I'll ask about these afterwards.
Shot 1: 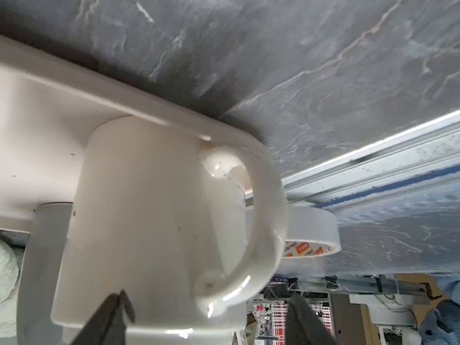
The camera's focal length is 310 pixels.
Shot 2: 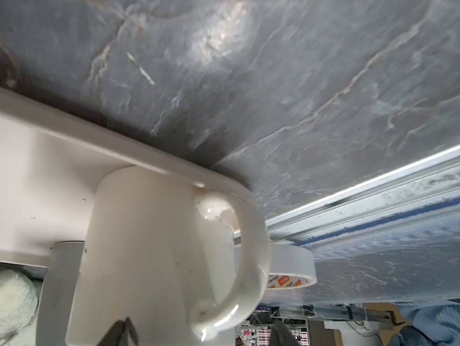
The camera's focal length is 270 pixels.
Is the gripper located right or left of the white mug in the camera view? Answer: Right.
